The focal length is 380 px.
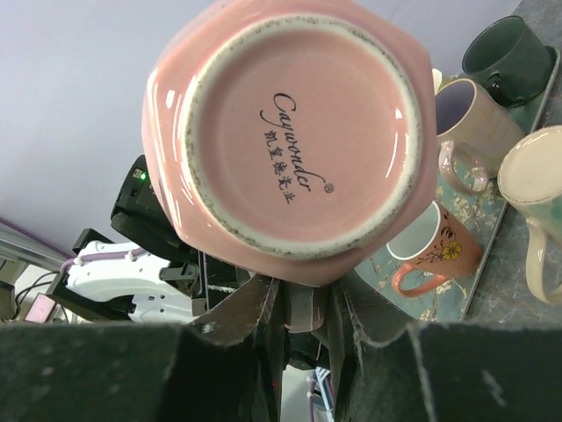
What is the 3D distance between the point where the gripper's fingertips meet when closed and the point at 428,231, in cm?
33.1

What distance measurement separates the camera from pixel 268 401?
82 millimetres

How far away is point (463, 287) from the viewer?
1.496 feet

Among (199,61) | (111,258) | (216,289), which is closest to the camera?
(199,61)

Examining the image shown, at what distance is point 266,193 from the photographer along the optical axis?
3.31 inches

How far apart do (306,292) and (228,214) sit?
4.4cm

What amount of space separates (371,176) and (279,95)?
27mm

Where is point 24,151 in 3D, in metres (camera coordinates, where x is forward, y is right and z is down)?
(0.692, -0.443, -0.103)

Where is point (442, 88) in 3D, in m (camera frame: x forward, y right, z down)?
(0.505, 0.222, -0.169)

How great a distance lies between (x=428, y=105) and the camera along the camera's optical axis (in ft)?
0.291

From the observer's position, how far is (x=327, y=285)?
0.113 m

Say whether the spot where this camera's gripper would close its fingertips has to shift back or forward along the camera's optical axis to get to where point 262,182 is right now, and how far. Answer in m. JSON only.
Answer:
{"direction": "back", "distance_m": 0.065}

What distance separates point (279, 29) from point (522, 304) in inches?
16.80

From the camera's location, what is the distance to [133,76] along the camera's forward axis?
66.0 cm

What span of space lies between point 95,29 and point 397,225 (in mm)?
687

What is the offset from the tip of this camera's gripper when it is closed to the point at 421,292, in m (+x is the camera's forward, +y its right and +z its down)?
(0.316, 0.167, 0.085)

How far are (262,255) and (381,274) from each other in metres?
0.550

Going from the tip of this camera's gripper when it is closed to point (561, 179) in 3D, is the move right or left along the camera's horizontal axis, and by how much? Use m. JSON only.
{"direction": "right", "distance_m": 0.200}

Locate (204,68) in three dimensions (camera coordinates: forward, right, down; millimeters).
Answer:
(79, -15, -29)

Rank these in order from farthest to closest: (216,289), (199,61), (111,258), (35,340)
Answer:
(111,258)
(216,289)
(199,61)
(35,340)

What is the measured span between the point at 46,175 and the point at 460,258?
70.2 cm

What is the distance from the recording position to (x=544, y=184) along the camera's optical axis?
277mm

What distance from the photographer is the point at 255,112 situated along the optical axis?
0.083 meters

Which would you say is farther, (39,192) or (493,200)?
(39,192)

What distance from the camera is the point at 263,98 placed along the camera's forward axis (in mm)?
82

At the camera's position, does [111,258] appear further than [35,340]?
Yes
